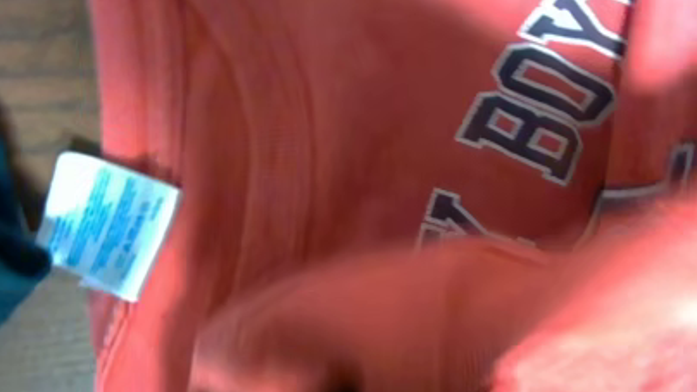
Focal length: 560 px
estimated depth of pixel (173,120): 17.1 cm
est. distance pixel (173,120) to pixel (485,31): 10.4 cm
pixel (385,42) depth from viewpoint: 18.2 cm
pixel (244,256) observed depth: 17.2 cm
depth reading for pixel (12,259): 14.8 cm
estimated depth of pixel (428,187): 18.3 cm
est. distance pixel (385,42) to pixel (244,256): 8.1 cm
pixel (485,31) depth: 18.7 cm
